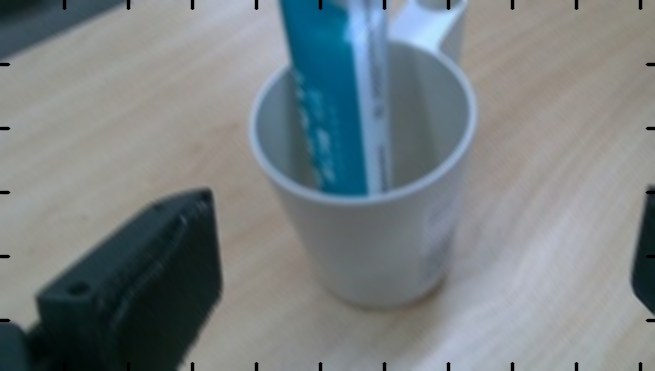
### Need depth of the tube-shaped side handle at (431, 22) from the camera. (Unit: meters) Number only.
0.177

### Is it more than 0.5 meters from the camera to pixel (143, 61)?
No.

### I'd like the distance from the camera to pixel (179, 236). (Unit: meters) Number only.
0.081

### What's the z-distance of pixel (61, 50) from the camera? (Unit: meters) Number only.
0.376

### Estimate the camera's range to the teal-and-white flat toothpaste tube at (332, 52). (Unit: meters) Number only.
0.157

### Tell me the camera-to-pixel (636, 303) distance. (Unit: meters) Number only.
0.197

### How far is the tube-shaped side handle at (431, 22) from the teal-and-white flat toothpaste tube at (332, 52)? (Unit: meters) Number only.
0.047

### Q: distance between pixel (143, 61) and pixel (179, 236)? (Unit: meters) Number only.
0.309

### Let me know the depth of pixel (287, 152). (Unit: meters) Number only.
0.185

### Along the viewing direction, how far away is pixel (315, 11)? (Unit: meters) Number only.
0.153

